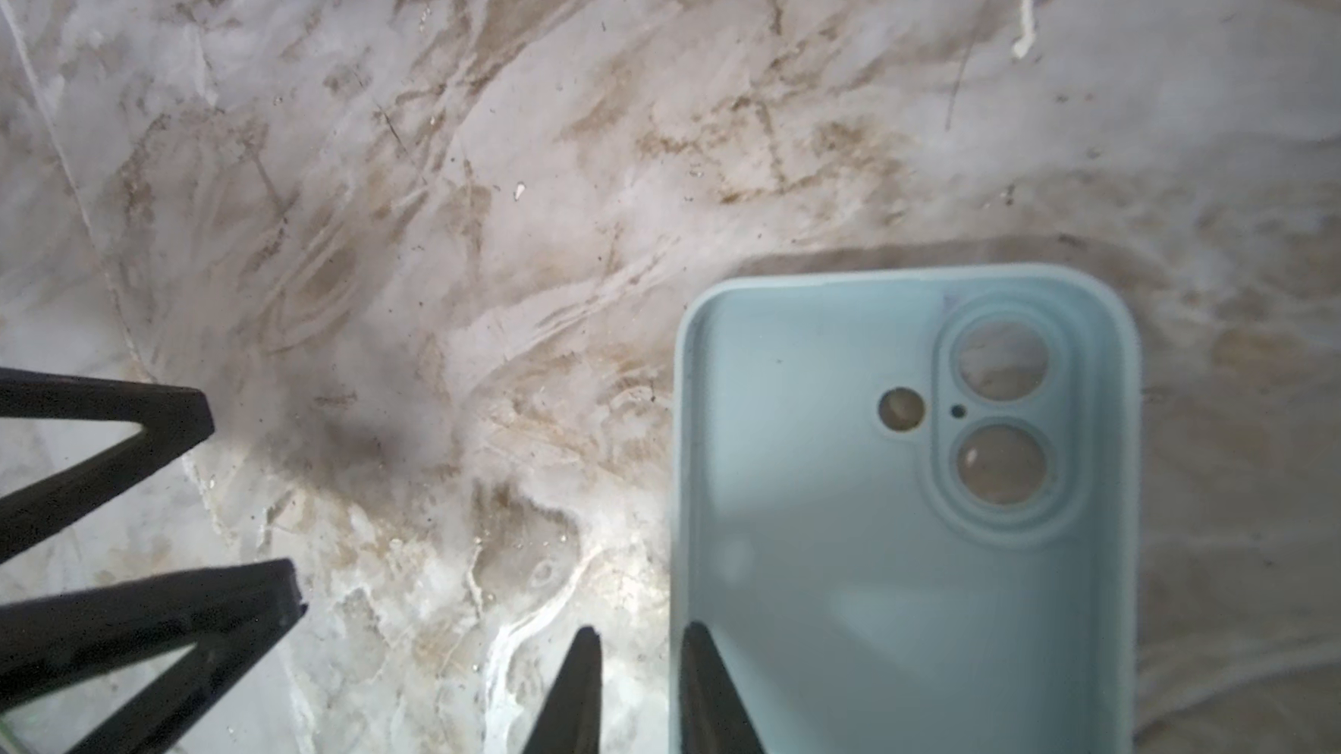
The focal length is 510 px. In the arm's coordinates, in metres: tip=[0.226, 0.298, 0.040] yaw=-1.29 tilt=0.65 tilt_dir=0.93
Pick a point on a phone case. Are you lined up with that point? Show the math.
Phone case: at (908, 414)
Spot straight below the gripper: (677, 607)
Offset right in the image ≈ 0.047 m
Offset up in the image ≈ 0.041 m
Image right, in the arm's axes = (cos(yaw), sin(yaw)) = (cos(-1.29), sin(-1.29)) = (0.277, -0.961)
Image up, in the arm's axes = (-sin(yaw), cos(yaw)) = (0.961, 0.277)
Move = offset right × image right + offset up × image up = 0.047 × (0.277, -0.961) + 0.041 × (0.961, 0.277) = (0.052, -0.034) m
New position = tip + move = (0.226, 0.298) + (0.052, -0.034) = (0.278, 0.264) m
Length of the move = √(0.052² + (-0.034)²) = 0.062 m
Lined up (within 0.02 m)? 0.062 ≥ 0.02, so no
